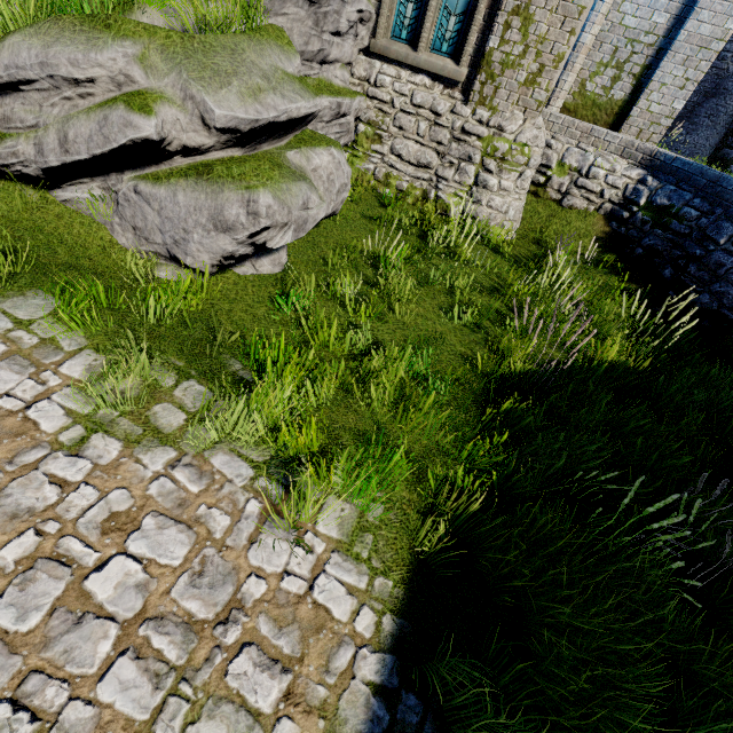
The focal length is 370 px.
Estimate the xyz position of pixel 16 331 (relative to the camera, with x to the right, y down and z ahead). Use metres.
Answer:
(-3.37, -0.34, 3.53)

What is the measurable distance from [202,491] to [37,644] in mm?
1206

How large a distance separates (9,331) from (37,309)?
36 cm

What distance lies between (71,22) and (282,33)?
2.59 meters

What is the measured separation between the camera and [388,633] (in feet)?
8.96

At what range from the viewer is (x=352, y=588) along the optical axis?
2875 mm

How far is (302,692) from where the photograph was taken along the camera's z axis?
2.37m

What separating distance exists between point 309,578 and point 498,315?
5352 mm

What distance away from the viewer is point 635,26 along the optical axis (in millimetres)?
8758

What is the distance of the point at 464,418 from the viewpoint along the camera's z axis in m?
4.56

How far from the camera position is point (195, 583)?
2590mm

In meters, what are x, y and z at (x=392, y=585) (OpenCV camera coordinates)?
(0.21, 1.78, 2.97)

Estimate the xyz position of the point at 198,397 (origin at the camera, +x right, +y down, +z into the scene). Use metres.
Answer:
(-1.65, 0.31, 3.61)

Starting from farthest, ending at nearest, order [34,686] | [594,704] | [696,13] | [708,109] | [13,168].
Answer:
[708,109] → [696,13] → [13,168] → [594,704] → [34,686]

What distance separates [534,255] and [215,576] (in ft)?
30.4

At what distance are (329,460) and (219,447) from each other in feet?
3.35

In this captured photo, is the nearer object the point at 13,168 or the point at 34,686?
the point at 34,686

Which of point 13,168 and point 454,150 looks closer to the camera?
point 13,168

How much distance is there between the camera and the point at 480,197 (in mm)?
8906

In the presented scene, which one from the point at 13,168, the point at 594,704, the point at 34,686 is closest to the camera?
the point at 34,686

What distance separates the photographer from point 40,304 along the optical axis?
382 centimetres

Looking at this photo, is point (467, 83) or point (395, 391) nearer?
point (395, 391)

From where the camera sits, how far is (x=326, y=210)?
5.95m
